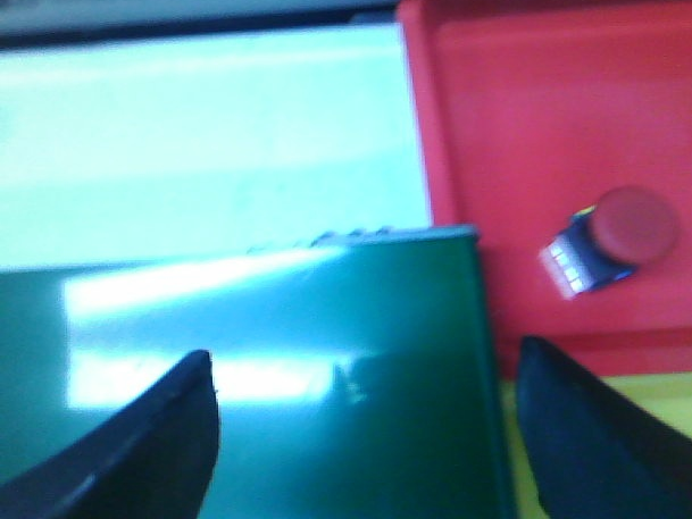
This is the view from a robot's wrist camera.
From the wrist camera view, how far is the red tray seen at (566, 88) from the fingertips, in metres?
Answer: 0.303
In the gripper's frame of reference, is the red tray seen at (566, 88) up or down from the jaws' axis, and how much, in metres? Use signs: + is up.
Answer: 0.032
